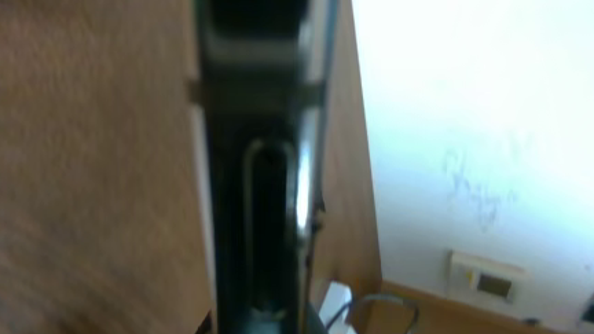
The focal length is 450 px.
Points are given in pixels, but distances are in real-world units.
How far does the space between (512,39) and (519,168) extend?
0.210 metres

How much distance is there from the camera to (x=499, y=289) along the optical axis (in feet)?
2.853

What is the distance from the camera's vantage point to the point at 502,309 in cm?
93.6

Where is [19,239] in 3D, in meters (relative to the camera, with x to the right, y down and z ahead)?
(-0.121, 0.032, 0.188)

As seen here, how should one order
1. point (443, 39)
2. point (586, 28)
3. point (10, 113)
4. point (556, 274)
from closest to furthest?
point (10, 113), point (586, 28), point (443, 39), point (556, 274)

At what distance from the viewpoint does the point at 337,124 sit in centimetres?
54.0

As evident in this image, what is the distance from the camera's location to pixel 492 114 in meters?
0.547

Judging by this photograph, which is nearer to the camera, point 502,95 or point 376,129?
point 502,95

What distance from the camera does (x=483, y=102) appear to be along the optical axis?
0.536m

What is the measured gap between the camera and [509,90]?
50.9cm

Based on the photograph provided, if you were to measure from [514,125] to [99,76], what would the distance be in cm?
49.0

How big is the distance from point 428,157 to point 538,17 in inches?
10.47

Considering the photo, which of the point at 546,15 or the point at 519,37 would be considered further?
the point at 519,37

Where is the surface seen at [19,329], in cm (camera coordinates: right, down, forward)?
(-12.6, 7.4, 19.7)

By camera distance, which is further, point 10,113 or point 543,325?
point 543,325

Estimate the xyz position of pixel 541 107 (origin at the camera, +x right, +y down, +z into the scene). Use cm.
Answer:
(27.3, -6.7, 51.2)

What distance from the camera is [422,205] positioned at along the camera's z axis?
2.497 feet

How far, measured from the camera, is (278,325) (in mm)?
60

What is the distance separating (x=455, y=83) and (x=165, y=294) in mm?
404

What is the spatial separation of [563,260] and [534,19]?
45.4cm

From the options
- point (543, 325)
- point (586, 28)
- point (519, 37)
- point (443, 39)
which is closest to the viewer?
point (586, 28)

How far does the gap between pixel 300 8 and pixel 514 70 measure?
1.664 ft

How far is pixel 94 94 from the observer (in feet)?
0.685
